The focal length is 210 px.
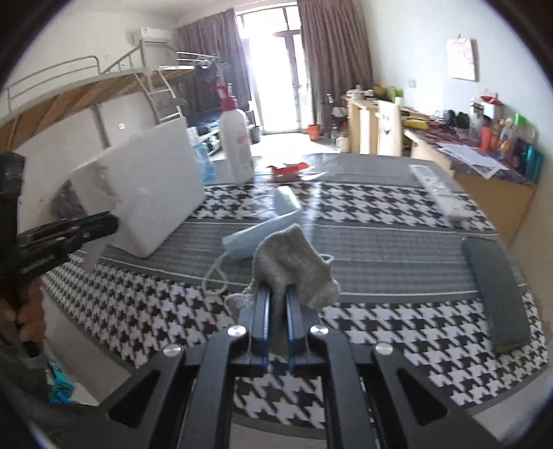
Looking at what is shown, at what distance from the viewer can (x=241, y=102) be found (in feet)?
10.48

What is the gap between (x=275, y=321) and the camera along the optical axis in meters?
0.11

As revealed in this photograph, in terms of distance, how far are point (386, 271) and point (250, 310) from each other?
0.17 m

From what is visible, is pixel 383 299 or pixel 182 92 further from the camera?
pixel 182 92

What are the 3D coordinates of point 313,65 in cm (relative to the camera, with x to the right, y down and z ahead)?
(60.2, -278.4, 261.5)

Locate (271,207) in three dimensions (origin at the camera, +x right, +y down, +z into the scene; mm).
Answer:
(-9, -43, 328)

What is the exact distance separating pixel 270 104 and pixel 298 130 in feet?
2.36

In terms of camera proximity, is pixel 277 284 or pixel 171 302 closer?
pixel 277 284

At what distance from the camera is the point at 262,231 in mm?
220

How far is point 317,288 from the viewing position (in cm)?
12.1

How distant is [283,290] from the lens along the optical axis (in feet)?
0.36

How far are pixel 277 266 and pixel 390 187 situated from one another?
31.7 centimetres

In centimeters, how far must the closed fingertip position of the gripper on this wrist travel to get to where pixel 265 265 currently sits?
2.6

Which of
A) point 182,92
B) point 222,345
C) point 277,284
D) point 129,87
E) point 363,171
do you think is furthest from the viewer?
point 182,92

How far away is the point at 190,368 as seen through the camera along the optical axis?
5.6cm

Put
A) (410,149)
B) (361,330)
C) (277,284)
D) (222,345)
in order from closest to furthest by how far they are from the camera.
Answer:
1. (222,345)
2. (277,284)
3. (361,330)
4. (410,149)

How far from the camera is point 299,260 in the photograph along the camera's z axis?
0.410ft

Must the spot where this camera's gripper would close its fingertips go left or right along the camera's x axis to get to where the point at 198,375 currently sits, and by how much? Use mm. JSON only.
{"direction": "left", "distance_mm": 24}

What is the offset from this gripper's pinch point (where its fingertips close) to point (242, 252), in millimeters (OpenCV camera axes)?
(-38, -18, 95)

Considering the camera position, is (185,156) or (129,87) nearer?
(185,156)

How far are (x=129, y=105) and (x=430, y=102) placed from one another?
3.61 metres

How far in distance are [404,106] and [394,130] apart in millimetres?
1396

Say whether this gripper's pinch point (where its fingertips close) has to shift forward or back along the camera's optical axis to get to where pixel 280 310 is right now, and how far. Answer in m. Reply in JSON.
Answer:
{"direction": "back", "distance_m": 0.021}

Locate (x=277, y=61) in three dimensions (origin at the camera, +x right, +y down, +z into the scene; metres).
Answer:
(0.001, -3.070, 2.803)

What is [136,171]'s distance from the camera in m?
0.23

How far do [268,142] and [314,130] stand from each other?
78.4 centimetres

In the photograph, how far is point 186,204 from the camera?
0.33m
